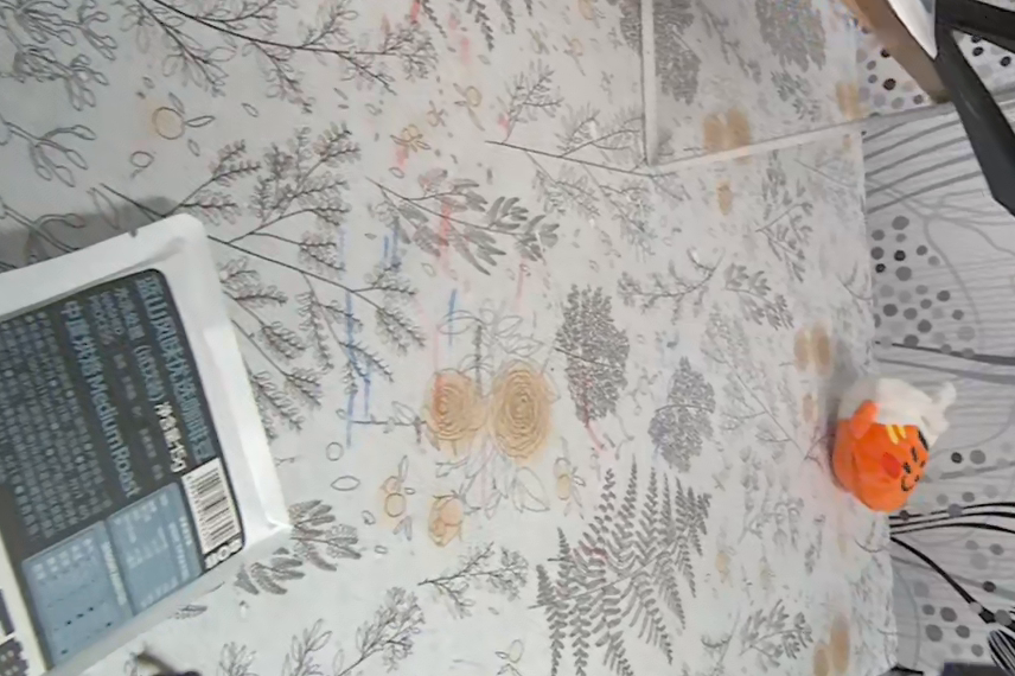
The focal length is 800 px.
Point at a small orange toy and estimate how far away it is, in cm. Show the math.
Position in the image: (897, 419)
Edges: (857, 497), (911, 386)
Apparent size = sqrt((911 - 857)^2 + (497 - 386)^2) = 123 px
Physical size ≈ 8.7 cm
Depth = focal length * physical size / apparent size = 800 * 8.7 / 123 = 56.6 cm
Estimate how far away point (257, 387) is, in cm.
25.1
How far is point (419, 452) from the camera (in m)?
0.30
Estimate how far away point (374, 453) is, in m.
0.28
